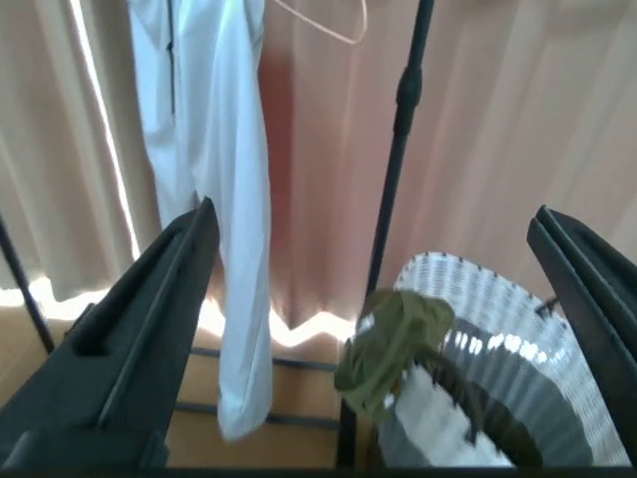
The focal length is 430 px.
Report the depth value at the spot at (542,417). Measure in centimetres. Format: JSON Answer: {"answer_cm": 78.2}
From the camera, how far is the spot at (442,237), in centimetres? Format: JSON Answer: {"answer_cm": 105.3}
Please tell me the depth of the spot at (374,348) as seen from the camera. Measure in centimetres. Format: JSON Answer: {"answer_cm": 63.6}
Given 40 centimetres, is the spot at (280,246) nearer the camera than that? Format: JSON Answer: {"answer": false}
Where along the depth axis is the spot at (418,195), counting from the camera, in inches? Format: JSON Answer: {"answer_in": 38.7}
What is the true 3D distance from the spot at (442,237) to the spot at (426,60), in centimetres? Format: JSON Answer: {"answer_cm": 43.5}
